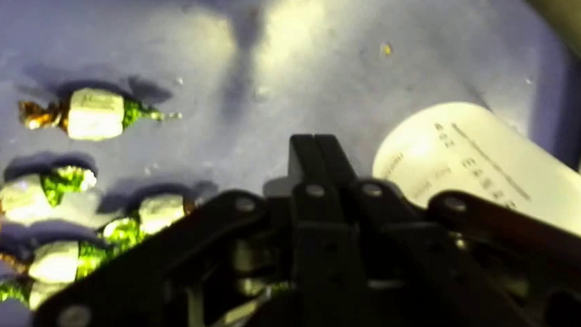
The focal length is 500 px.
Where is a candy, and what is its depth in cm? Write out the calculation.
Location: (95, 113)
Edges: (19, 108), (164, 119)
Size in the image = √((164 − 19)² + (119 − 108)²) = 145 px
Actual size ≈ 5.9 cm
Depth = focal length × actual size ÷ size in the image = 500 × 5.9 ÷ 145 = 20.3 cm
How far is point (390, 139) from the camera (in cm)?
24.0
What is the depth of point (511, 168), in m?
0.188
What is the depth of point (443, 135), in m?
0.217
